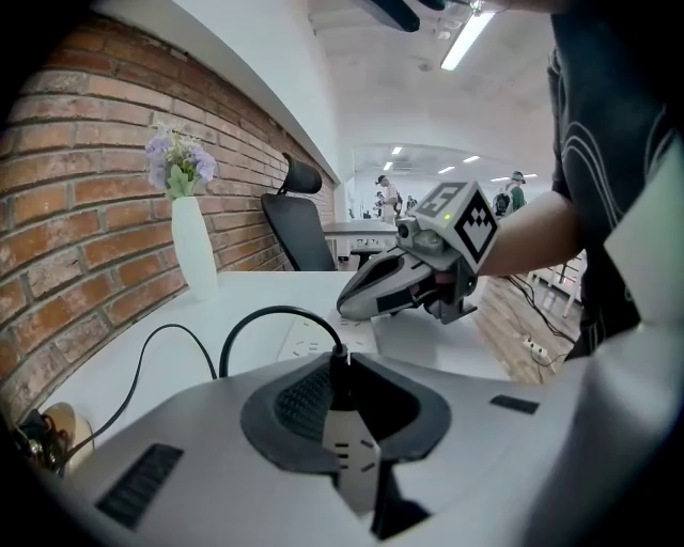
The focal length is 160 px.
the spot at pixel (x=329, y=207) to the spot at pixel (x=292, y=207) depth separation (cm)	157.3
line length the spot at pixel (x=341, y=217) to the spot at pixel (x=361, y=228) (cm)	149.9
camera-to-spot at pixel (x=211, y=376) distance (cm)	13.2
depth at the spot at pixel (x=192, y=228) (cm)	23.8
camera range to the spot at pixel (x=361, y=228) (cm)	144.7
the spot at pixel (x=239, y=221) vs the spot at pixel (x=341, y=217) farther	spot at pixel (x=341, y=217)
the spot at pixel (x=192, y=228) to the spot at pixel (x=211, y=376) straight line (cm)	26.7
